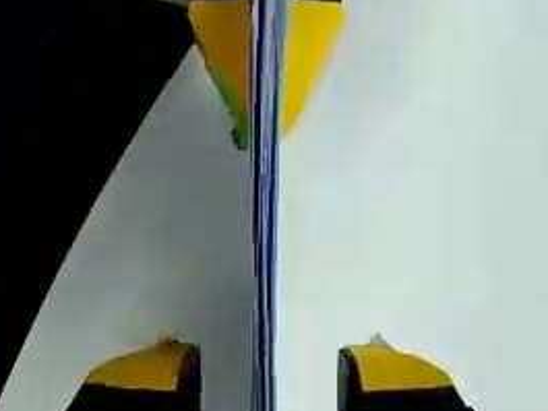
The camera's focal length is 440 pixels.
the point at (x=406, y=232) range from camera	296 mm
depth to the point at (x=412, y=376)	88 mm
the point at (x=404, y=108) → the point at (x=340, y=52) length	65 mm
camera range to the point at (x=340, y=52)	314 mm
3D distance between the point at (x=344, y=160) and the point at (x=505, y=188)	139 mm
Euclidean the point at (x=406, y=232)–the point at (x=412, y=376)	218 mm
the point at (x=464, y=137) observed depth	316 mm
the point at (x=505, y=188) distance from lens	314 mm
